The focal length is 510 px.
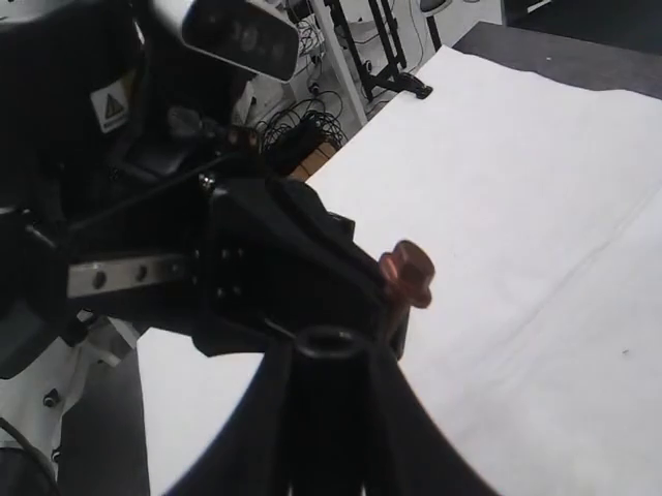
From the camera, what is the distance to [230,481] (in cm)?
7.4

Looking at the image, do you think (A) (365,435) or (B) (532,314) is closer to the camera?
(A) (365,435)

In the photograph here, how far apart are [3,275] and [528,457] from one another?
0.950 feet

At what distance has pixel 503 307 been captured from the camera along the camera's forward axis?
0.381 metres

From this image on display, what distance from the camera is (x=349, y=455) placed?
100 mm

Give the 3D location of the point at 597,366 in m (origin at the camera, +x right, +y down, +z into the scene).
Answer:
(0.160, 0.088, 0.319)

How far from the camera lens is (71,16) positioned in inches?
5.79

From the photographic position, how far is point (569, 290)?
14.27 inches

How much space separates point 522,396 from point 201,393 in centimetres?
29.5

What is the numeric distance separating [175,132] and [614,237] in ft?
1.069

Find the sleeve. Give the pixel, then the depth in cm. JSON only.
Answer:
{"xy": [327, 340], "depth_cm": 10.6}

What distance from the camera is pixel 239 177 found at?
181 millimetres

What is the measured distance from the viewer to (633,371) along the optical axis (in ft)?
1.012

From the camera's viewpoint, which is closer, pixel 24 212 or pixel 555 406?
pixel 24 212

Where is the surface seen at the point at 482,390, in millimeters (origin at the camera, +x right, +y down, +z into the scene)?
(97, 112, 347)

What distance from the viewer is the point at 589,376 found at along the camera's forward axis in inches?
12.53

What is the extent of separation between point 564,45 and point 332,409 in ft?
1.896
